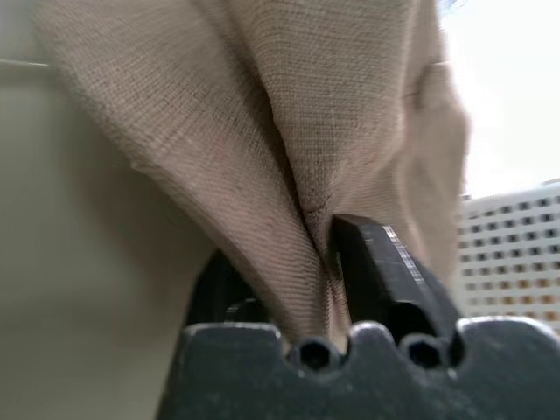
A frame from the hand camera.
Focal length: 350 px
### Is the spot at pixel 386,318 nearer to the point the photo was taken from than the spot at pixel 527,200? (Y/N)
Y

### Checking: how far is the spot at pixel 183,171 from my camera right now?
7 cm

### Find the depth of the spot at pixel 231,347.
6 cm

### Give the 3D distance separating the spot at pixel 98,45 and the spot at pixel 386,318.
8 cm

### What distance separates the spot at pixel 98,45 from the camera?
7 cm

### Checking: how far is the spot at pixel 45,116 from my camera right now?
8 cm

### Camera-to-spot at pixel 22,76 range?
8 cm

